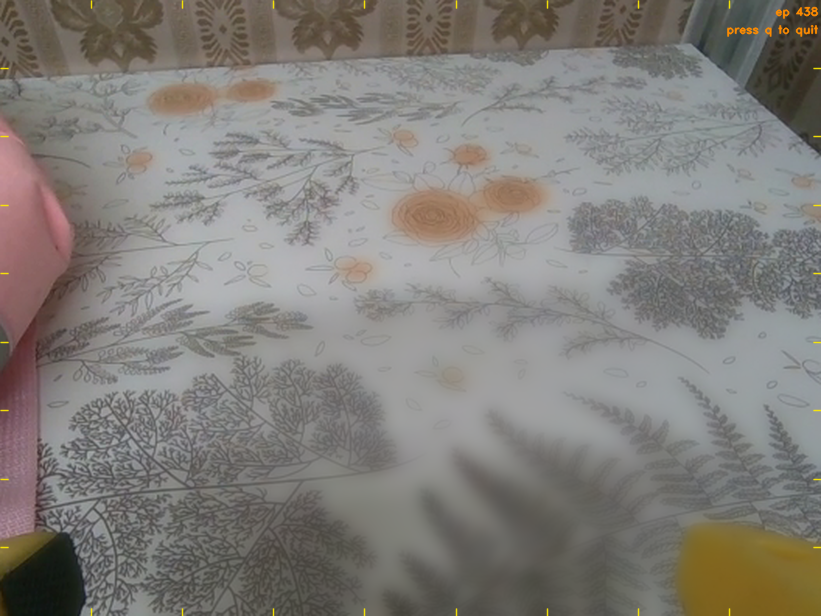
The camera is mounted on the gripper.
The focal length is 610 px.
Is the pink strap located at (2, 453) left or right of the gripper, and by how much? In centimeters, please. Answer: 12.0 cm to the left
